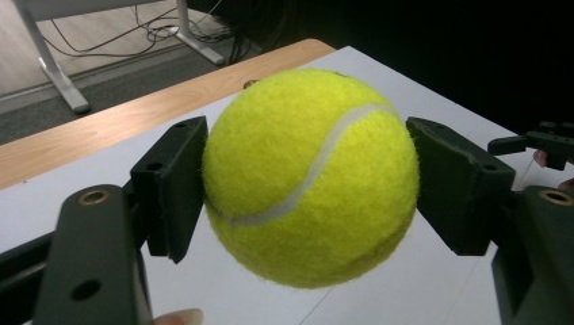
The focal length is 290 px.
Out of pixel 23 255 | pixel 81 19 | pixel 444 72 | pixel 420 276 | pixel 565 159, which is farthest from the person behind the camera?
pixel 81 19

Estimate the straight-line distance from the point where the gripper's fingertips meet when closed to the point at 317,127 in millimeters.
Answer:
32

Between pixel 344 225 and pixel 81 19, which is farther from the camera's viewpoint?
pixel 81 19

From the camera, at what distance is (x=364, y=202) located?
0.076 meters

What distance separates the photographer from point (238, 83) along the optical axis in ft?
1.757

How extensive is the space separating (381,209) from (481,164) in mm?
28

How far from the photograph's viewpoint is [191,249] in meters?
0.287

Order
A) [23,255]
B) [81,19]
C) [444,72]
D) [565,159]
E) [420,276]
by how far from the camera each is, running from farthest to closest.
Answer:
1. [81,19]
2. [444,72]
3. [565,159]
4. [420,276]
5. [23,255]

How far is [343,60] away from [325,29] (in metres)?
1.069

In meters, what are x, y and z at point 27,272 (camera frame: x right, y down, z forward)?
(-0.058, 0.025, 0.065)

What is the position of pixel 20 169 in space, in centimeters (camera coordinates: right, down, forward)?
(-31.9, 0.9, 35.0)

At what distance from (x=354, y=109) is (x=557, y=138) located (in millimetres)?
402

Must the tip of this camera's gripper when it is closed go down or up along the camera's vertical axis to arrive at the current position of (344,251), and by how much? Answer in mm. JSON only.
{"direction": "down", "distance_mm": 28}

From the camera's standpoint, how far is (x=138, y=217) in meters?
0.076

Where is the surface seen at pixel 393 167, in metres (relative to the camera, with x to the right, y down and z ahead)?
(0.029, 0.001, 0.080)

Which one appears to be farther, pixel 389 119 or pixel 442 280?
pixel 442 280

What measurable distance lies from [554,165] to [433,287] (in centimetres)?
23.0

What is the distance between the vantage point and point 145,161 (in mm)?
78

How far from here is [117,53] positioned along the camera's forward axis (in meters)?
1.793

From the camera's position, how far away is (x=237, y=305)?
0.257m

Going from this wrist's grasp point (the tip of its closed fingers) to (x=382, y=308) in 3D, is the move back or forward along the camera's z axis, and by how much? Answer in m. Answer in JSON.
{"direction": "forward", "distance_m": 0.165}

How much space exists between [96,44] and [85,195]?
7.359 ft

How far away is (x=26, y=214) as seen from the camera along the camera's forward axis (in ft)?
0.951

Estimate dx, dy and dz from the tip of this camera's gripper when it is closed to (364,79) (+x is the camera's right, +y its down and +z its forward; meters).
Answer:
(0.143, -0.154, 0.449)

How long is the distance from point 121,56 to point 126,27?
0.408 meters

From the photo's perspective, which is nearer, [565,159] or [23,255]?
[23,255]

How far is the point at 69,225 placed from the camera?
62mm
